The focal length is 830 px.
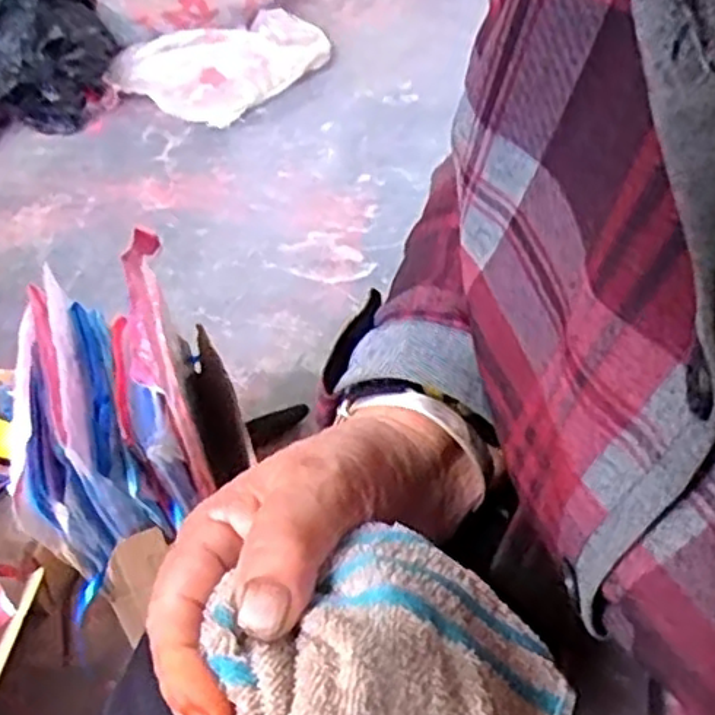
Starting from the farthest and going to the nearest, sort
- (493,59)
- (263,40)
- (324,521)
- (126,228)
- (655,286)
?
(263,40), (126,228), (493,59), (324,521), (655,286)

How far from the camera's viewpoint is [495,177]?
0.276 meters

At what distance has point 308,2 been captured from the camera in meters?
2.348

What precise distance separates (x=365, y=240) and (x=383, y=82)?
556mm

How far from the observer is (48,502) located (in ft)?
1.867

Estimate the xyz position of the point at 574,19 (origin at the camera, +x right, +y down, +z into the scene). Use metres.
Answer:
(0.057, -0.089, 0.233)

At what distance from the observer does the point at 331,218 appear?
135.1 centimetres

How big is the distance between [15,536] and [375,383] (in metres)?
0.584

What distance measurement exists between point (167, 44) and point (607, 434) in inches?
67.62

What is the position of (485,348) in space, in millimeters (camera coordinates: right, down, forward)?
(43, -3, 286)

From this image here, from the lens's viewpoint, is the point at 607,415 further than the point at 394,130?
No

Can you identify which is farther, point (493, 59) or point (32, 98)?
point (32, 98)

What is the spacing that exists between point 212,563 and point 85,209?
1273 millimetres

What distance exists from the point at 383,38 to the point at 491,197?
172.3 centimetres

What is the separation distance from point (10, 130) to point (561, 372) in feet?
5.412

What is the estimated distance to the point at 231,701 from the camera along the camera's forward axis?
19.8 centimetres

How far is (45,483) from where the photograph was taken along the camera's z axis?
0.567 metres

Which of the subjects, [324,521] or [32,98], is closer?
[324,521]

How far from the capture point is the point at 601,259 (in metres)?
0.219

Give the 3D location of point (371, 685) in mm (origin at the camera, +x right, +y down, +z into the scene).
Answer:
(3, 79, 194)

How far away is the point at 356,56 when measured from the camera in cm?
181.1

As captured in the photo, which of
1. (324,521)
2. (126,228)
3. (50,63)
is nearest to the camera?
(324,521)

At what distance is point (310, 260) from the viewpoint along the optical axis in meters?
1.283
